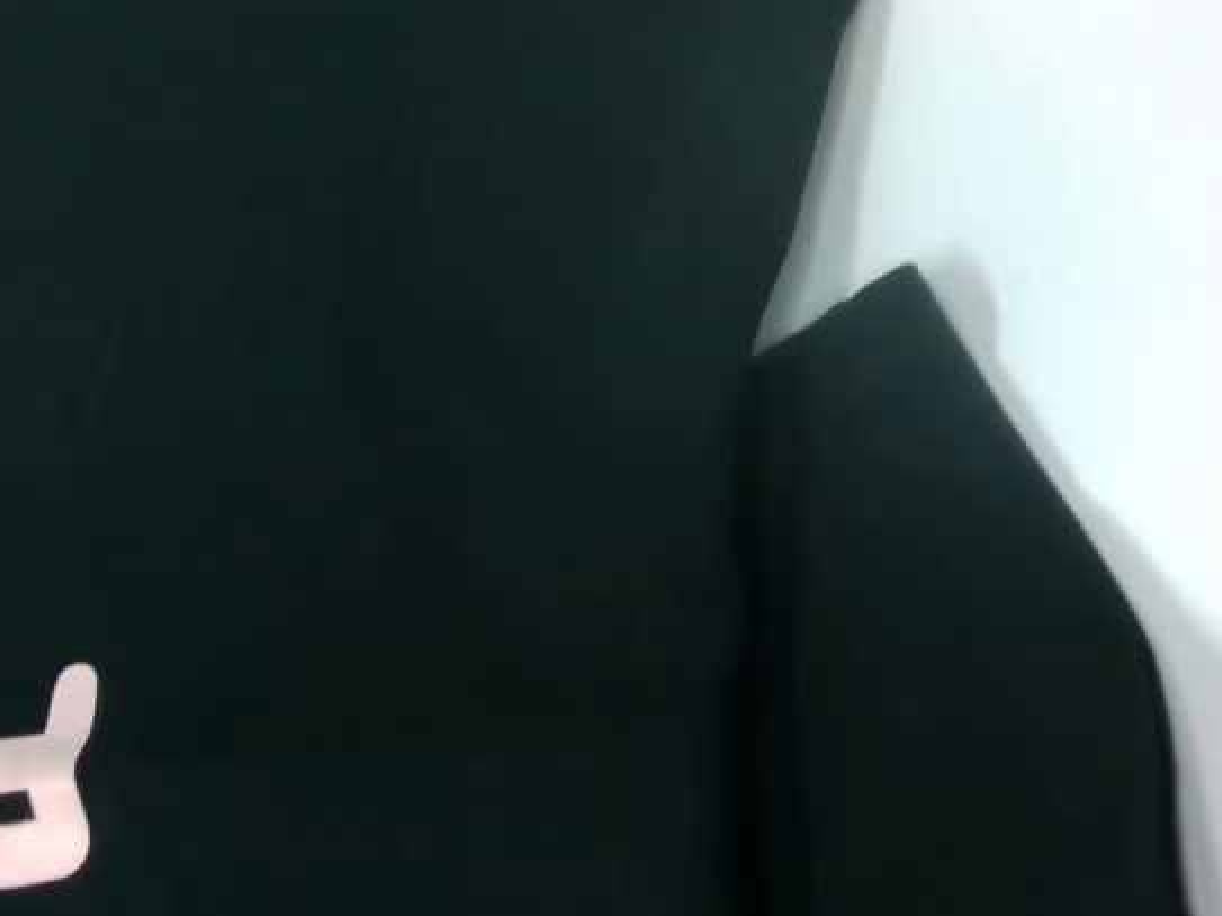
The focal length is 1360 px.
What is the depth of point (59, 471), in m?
0.319
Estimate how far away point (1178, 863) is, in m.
0.194
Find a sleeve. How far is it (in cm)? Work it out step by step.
Location: (977, 912)
Edges: (747, 699), (1153, 660)
Apparent span = √((1153 - 747)² + (699 - 660)²) = 408 px
Real span ≈ 6.3 cm
Distance from the camera = focal length · real span / apparent span = 1360 · 6.3 / 408 = 21.0 cm
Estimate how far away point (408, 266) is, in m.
0.288
